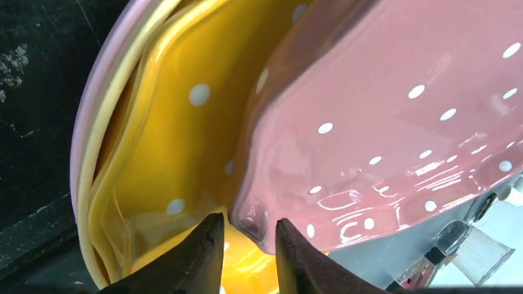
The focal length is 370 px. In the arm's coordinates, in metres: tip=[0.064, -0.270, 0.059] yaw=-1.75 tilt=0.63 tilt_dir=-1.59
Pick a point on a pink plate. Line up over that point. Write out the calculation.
Pink plate: at (438, 74)
Spot straight below the gripper: (247, 224)
Gap right in the image ≈ 0.077 m
Gap up in the image ≈ 0.050 m
Image right, in the arm's axes = (cos(yaw), sin(yaw)) = (cos(-1.75), sin(-1.75)) = (-0.178, -0.984)
Image up, in the arm's axes = (-sin(yaw), cos(yaw)) = (0.984, -0.178)
Move = gap right × image right + gap up × image up = 0.077 × (-0.178, -0.984) + 0.050 × (0.984, -0.178) = (0.035, -0.085) m
Target = tip + move = (0.064, -0.270) + (0.035, -0.085) = (0.099, -0.355) m
Length of the move = √(0.035² + (-0.085)²) = 0.092 m
Lined up already (within 0.02 m)? 0.092 ≥ 0.02, so no
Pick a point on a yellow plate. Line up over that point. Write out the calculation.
Yellow plate: at (161, 185)
Spot straight below the gripper: (247, 224)
Gap right in the image ≈ -0.026 m
Gap up in the image ≈ 0.026 m
Image right, in the arm's axes = (cos(yaw), sin(yaw)) = (cos(-1.75), sin(-1.75)) = (-0.178, -0.984)
Image up, in the arm's axes = (-sin(yaw), cos(yaw)) = (0.984, -0.178)
Move = gap right × image right + gap up × image up = -0.026 × (-0.178, -0.984) + 0.026 × (0.984, -0.178) = (0.030, 0.021) m
Target = tip + move = (0.064, -0.270) + (0.030, 0.021) = (0.094, -0.249) m
Length of the move = √(0.030² + 0.021²) = 0.037 m
Lined up already (within 0.02 m)? 0.037 ≥ 0.02, so no
